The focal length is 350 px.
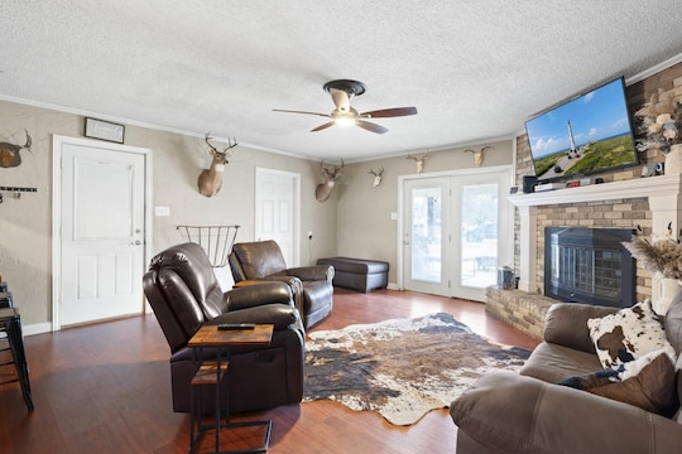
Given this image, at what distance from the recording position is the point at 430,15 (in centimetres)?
200

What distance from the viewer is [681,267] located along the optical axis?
212cm

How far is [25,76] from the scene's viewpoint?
2963 mm

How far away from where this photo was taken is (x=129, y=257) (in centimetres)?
429

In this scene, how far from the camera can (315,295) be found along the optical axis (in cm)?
380

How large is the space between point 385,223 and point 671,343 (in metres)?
4.68

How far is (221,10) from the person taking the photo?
1975 millimetres

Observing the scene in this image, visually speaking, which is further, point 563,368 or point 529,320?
point 529,320

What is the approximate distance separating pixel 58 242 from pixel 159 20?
2905 millimetres

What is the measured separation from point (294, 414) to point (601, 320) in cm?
186

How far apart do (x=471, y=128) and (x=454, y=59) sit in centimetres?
192

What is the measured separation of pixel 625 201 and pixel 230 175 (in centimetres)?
470

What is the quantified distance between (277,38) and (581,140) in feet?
9.16

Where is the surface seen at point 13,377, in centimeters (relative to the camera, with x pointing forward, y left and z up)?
(267, 244, -112)

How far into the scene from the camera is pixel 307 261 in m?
6.39

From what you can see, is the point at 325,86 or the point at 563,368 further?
the point at 325,86

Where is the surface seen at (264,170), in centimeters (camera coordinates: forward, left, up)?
(565, 123, 91)

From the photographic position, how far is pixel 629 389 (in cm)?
105

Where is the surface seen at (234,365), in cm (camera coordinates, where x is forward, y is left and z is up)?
(208, 63, -81)

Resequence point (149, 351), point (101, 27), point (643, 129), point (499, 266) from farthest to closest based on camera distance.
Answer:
point (499, 266), point (149, 351), point (643, 129), point (101, 27)

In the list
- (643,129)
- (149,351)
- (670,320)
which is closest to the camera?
(670,320)

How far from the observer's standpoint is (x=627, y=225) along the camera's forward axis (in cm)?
292
